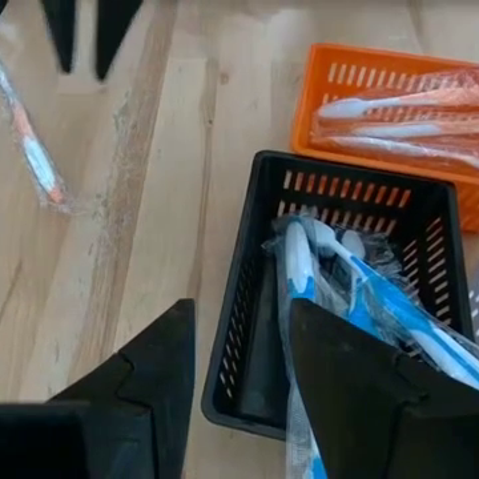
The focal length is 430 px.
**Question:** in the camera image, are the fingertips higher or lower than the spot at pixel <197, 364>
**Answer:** higher

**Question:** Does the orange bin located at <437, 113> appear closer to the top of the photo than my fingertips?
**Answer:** yes

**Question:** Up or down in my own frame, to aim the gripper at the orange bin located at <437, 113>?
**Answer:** up

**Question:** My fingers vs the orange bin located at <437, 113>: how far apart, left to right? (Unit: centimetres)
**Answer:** right 14 centimetres

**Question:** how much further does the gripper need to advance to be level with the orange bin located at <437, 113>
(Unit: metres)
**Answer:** 0.19 metres

